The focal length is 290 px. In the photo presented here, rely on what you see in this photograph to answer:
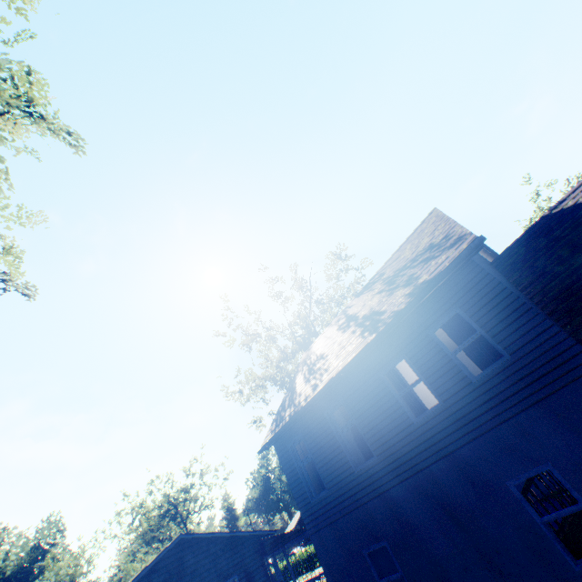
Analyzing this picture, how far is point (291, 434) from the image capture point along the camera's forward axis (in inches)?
452

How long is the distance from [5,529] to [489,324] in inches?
4851

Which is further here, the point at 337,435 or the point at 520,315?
the point at 337,435

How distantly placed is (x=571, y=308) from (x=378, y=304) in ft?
17.2

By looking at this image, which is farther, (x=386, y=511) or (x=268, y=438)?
(x=268, y=438)

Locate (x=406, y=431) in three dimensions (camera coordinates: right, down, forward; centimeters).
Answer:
(326, 398, 825)

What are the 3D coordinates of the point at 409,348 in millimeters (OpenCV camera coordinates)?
(3435, 1671, 8422)

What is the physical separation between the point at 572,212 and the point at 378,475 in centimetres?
1019

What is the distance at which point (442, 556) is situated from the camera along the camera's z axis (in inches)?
287

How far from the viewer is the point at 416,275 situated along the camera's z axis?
9305 millimetres

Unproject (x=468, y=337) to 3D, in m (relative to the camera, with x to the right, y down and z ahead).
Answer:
(4.47, 1.18, 7.32)

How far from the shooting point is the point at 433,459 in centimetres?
766

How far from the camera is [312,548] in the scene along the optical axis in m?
33.7

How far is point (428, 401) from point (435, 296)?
17.6ft

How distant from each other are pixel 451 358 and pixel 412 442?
2623 millimetres

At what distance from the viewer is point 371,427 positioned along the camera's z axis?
356 inches

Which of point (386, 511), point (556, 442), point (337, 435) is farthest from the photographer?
point (337, 435)

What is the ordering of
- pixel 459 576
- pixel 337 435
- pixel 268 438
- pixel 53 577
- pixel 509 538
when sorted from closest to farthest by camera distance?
pixel 509 538
pixel 459 576
pixel 337 435
pixel 268 438
pixel 53 577

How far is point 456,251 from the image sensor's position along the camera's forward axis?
770 cm

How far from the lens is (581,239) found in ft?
26.6

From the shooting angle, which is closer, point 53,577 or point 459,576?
point 459,576

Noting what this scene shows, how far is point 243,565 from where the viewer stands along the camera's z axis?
18391 mm

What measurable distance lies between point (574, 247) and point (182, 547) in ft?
78.3
